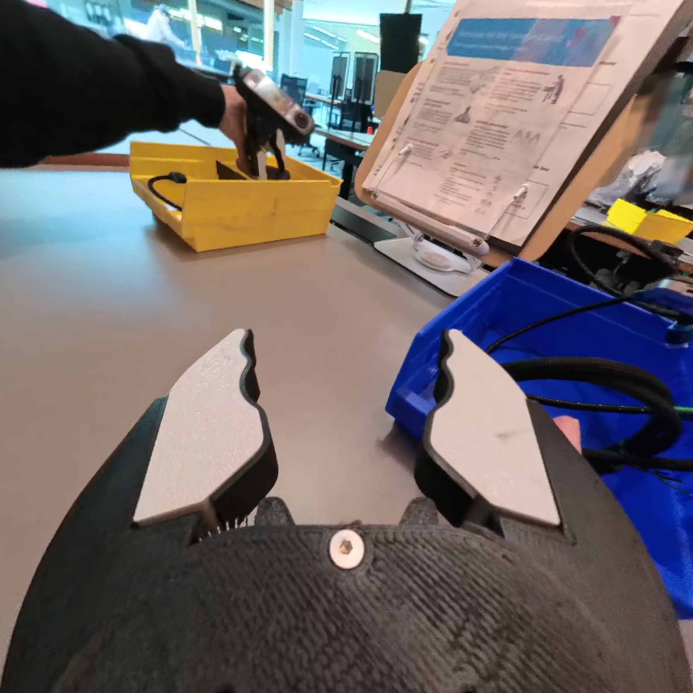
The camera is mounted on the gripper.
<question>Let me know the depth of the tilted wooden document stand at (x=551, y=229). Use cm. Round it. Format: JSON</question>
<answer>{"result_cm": 38}</answer>
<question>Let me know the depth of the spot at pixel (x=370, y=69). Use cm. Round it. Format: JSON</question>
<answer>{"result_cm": 235}</answer>
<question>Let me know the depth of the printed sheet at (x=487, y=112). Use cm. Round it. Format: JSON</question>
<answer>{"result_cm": 41}</answer>
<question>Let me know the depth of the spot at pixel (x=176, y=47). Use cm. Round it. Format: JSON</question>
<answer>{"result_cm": 392}</answer>
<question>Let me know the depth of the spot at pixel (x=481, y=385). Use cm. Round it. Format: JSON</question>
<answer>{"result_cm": 9}</answer>
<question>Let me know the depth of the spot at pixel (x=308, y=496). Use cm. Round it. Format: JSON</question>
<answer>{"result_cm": 21}</answer>
